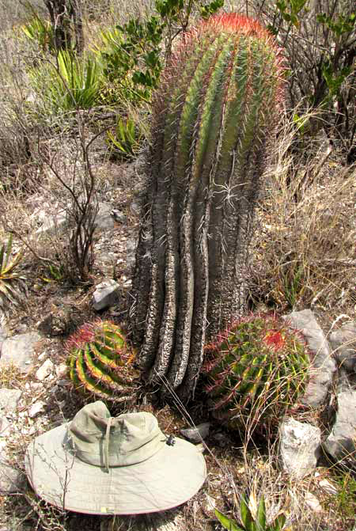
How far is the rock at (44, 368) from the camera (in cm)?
274.6
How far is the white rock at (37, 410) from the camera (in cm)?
252.3
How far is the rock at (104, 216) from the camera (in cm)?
374.0
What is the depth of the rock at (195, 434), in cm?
231.1
